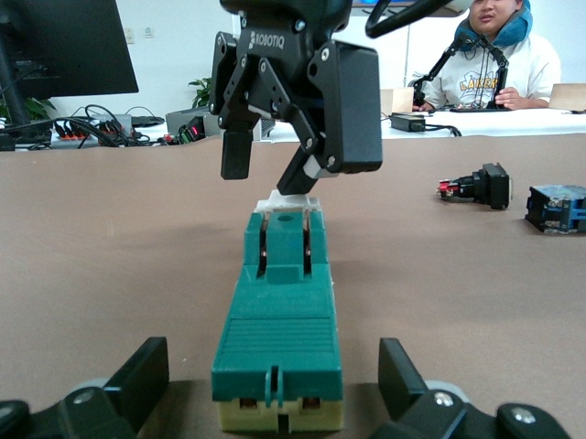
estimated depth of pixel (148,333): 17.8 centimetres.
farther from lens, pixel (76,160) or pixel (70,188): Pixel (76,160).
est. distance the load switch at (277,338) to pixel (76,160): 60.6 centimetres.
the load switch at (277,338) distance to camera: 12.7 centimetres.
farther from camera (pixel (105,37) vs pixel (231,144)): Pixel (105,37).
